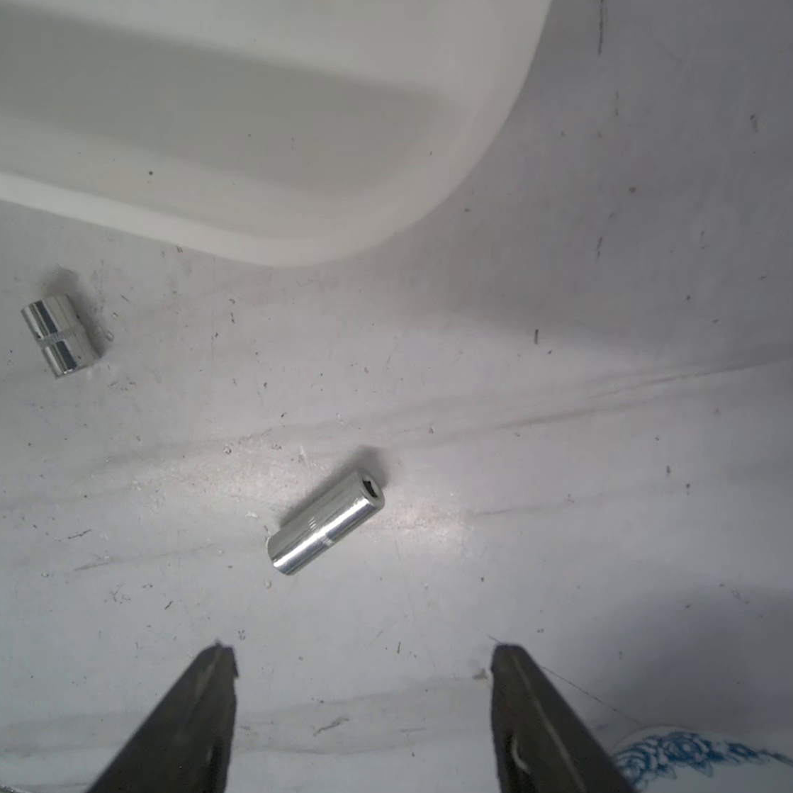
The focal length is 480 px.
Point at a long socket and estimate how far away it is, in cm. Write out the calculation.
Position in the image: (327, 521)
Edge pixels: (272, 562), (376, 482)
Size in the image = sqrt((376 - 272)^2 + (562 - 482)^2) = 131 px
Physical size: about 5.2 cm
Depth = focal length * physical size / size in the image = 480 * 5.2 / 131 = 19.1 cm
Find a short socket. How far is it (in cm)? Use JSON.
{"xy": [62, 336], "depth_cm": 17.3}
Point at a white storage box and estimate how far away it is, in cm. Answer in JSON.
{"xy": [217, 160], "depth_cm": 16.1}
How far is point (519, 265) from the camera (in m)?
0.157
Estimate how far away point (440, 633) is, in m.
0.199
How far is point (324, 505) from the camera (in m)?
0.184
